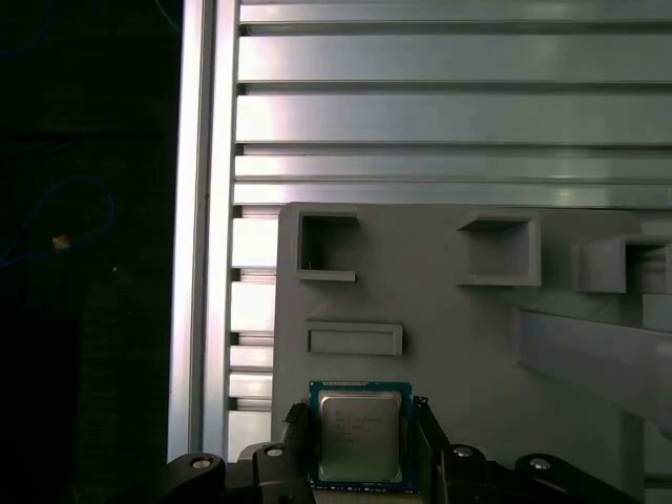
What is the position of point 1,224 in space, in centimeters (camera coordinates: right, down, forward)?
(-89.0, -8.7, 109.1)

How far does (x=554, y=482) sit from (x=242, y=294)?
201mm

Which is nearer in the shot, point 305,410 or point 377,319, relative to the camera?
point 305,410

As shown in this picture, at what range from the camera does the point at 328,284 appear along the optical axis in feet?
0.828

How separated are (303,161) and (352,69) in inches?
2.63

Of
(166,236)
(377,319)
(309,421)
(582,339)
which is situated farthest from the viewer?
(166,236)

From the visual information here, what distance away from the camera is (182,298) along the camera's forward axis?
261 mm

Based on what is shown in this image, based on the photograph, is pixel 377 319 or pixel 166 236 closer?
pixel 377 319

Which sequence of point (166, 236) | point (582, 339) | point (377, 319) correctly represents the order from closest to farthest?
1. point (582, 339)
2. point (377, 319)
3. point (166, 236)

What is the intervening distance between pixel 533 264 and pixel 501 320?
0.050 metres

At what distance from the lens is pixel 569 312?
0.246 meters

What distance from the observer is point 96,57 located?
1175 mm

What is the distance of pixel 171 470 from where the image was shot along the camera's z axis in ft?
0.324

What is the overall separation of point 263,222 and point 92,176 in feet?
3.661

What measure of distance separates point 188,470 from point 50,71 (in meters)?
1.458

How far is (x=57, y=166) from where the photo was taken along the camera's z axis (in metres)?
1.162

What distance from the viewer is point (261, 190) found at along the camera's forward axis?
264mm

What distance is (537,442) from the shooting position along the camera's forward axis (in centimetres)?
24.2

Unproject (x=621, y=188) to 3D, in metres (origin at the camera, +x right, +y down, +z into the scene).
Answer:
(0.177, -0.043, 0.255)

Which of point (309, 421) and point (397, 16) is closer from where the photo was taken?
point (309, 421)

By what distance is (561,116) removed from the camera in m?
0.259

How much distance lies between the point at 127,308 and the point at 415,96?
42.95 inches

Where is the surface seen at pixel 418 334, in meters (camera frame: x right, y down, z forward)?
(0.049, 0.046, 0.248)
